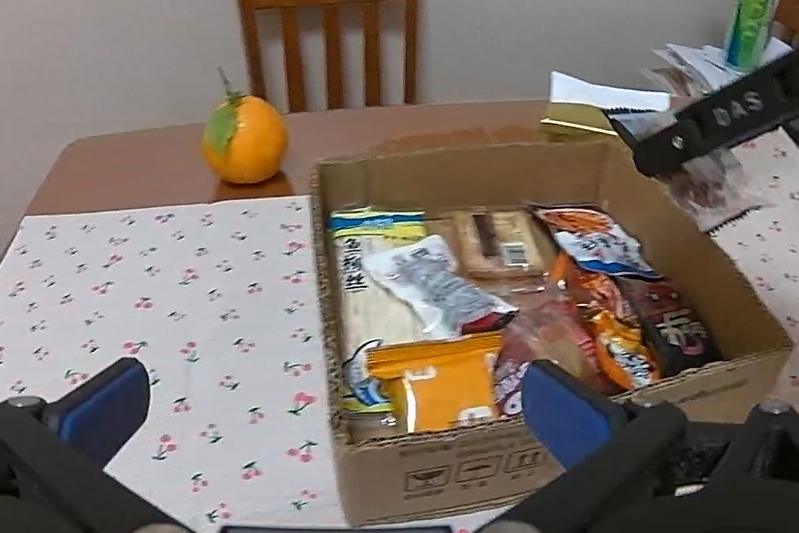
Operator: What's the minimum gripper opening that fits around the orange?
Options: 12 centimetres | 8 centimetres | 3 centimetres | 5 centimetres
Robot: 8 centimetres
Operator: Need to know the nearer one: the packet or the orange.
Options: the orange | the packet
Robot: the packet
